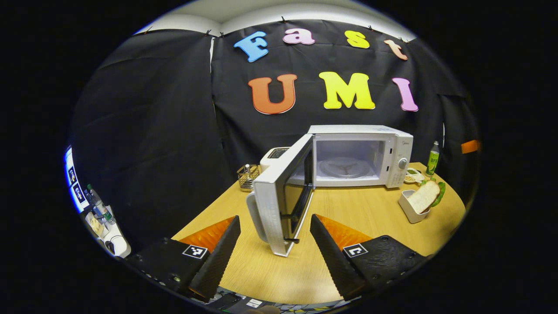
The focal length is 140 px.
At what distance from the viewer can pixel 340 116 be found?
74.3cm

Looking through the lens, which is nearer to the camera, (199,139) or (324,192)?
(324,192)

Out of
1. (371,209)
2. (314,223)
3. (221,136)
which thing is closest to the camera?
(314,223)

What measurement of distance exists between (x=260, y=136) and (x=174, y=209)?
0.771 metres

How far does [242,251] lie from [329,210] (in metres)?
0.293

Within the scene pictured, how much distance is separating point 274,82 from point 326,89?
32.4 cm

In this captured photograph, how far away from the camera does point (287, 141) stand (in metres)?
0.842

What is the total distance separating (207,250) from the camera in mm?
68

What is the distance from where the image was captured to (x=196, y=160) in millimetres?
735

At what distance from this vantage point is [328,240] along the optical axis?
0.297 ft

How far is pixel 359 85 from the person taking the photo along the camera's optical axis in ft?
2.119

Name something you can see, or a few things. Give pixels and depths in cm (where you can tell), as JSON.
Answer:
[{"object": "toaster", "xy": [273, 157]}, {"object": "wooden table", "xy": [375, 213], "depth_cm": 32.7}, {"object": "wire rack", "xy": [248, 176]}]

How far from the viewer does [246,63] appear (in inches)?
28.13

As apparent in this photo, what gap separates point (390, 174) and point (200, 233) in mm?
585

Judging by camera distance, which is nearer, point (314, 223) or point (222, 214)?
point (314, 223)

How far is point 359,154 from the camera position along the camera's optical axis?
1.969ft

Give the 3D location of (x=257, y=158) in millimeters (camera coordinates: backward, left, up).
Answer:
(-922, 134, 0)

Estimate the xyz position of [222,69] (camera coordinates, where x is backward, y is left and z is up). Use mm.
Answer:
(-725, 389, 709)
